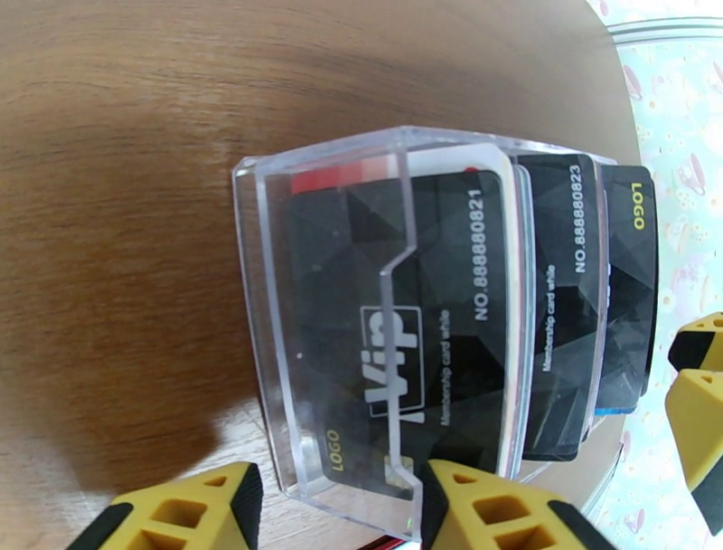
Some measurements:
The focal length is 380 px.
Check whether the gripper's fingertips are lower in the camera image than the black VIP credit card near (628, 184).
yes

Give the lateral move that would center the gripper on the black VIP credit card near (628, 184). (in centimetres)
right by 8.6 centimetres

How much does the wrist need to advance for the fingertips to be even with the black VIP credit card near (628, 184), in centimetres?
3.5 centimetres

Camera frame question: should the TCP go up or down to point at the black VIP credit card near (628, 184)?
up

